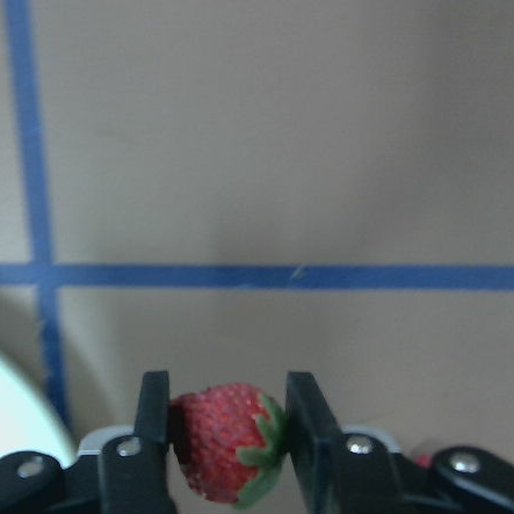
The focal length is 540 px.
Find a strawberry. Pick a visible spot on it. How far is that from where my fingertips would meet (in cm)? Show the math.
Where the fingertips would meet: at (229, 408), depth ~ 15.9 cm
Strawberry: at (225, 432), depth ~ 13.6 cm
Ahead = object depth - fingertip depth = 13.6 - 15.9 = -2.3 cm
Right of the fingertips ~ -0.3 cm
Down from the fingertips ~ 0.0 cm
Distance = sqrt(ahead**2 + right**2 + down**2) = sqrt((-2.3)**2 + (-0.3)**2 + 0.0**2) = 2.3 cm
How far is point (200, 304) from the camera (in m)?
0.214
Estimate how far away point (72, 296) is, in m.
0.218
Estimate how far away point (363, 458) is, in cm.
10.7
